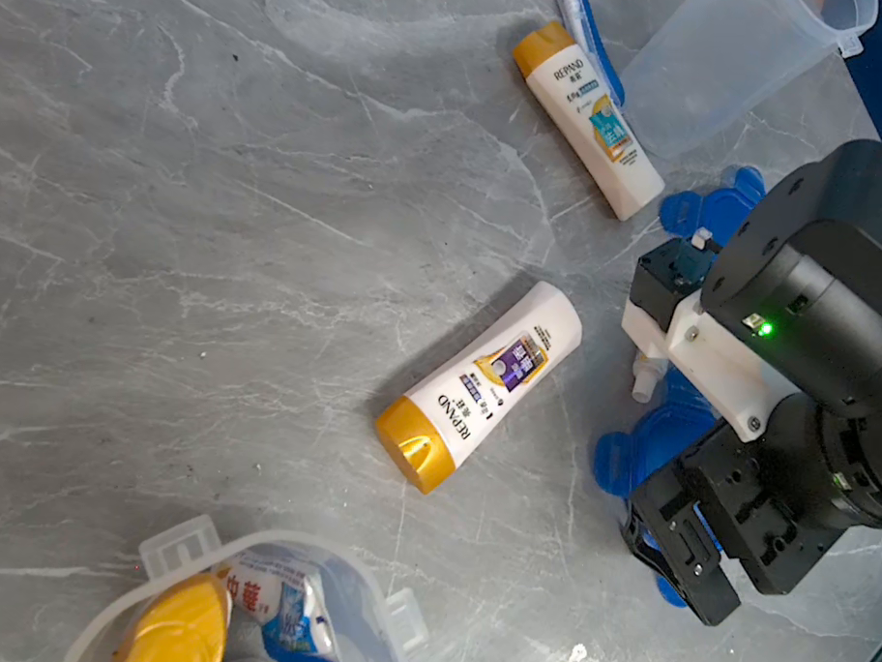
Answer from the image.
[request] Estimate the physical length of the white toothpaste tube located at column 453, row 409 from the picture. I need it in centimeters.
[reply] around 11.9 cm
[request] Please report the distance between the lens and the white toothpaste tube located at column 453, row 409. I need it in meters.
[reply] Maybe 0.308 m.
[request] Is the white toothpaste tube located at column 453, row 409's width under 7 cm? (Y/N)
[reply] Y
